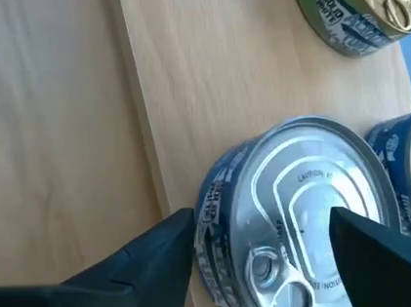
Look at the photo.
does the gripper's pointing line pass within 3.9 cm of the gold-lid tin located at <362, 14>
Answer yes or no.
no
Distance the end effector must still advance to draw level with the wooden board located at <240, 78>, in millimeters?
56
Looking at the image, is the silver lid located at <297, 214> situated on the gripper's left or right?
right
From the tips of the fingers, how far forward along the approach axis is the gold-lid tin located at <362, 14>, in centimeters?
8
